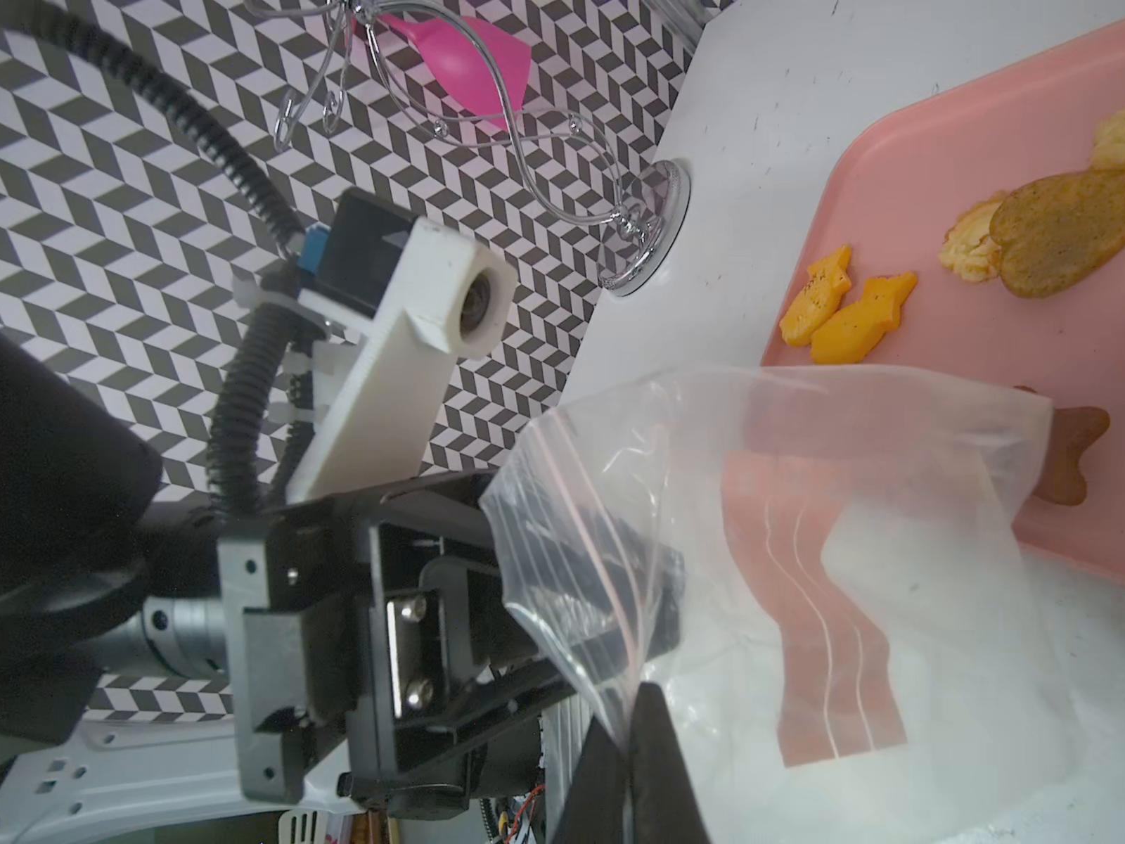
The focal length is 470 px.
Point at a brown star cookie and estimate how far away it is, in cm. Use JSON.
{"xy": [1071, 454], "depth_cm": 17.7}
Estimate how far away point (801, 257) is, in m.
0.308
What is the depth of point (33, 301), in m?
0.443
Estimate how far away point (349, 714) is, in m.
0.124
